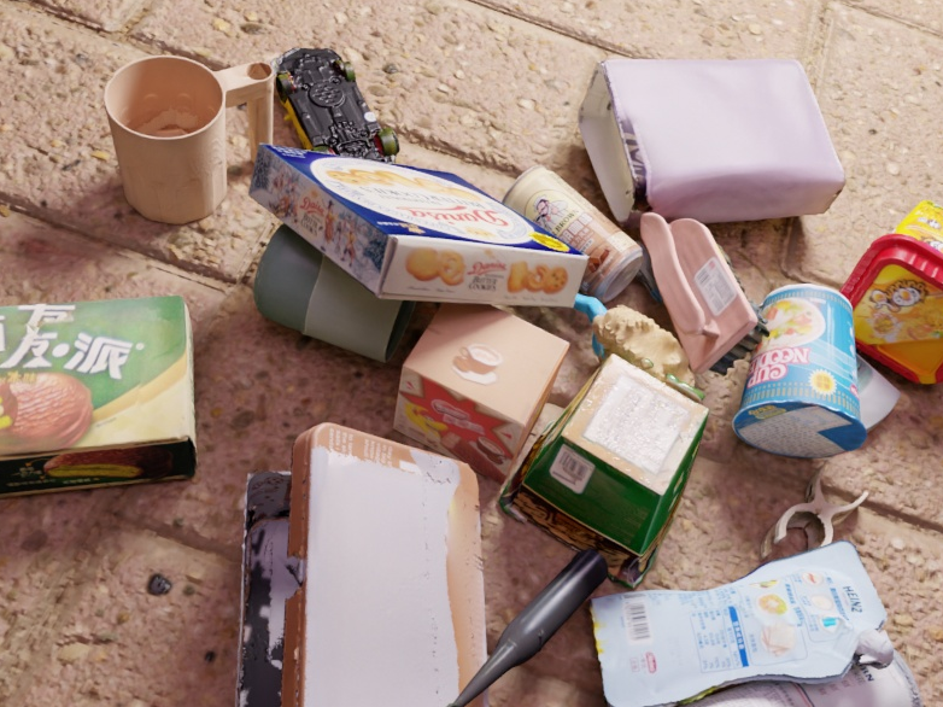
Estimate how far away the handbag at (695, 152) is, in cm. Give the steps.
Edge pixels: (582, 140), (832, 140)
Physical size ~ 21.7 cm
Apparent size = 832 - 582 = 250 px
Focal length ~ 1110 px
Depth = focal length * physical size / apparent size = 1110 * 21.7 / 250 = 96.3 cm
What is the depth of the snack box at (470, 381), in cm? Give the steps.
Edge pixels: (510, 312), (440, 452)
Physical size ~ 11.1 cm
Apparent size = sqrt((510 - 440)**2 + (452 - 312)**2) = 157 px
Depth = focal length * physical size / apparent size = 1110 * 11.1 / 157 = 78.5 cm
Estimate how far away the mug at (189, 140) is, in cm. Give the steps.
Edge pixels: (110, 135), (273, 135)
Physical size ~ 12.5 cm
Apparent size = 273 - 110 = 163 px
Depth = focal length * physical size / apparent size = 1110 * 12.5 / 163 = 85.1 cm
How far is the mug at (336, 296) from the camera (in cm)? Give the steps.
Edge pixels: (260, 262), (398, 345)
Physical size ~ 12.1 cm
Apparent size = sqrt((398 - 260)**2 + (345 - 262)**2) = 161 px
Depth = focal length * physical size / apparent size = 1110 * 12.1 / 161 = 83.4 cm
